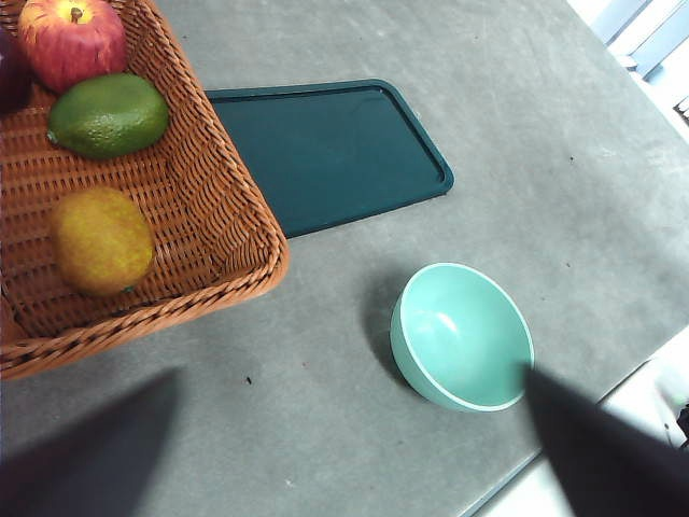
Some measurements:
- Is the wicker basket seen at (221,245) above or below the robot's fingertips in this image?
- Above
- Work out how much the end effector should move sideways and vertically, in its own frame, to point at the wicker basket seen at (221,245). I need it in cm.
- Left by 9.8 centimeters; down by 4.5 centimeters
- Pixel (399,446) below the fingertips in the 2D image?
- Yes
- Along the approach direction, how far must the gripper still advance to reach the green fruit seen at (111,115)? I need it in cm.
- 24.4 centimeters
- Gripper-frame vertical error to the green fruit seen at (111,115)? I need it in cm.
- Up by 4.5 centimeters
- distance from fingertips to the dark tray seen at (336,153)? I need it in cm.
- 38.9 centimeters
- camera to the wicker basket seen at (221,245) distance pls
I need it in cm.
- 35.9 centimeters
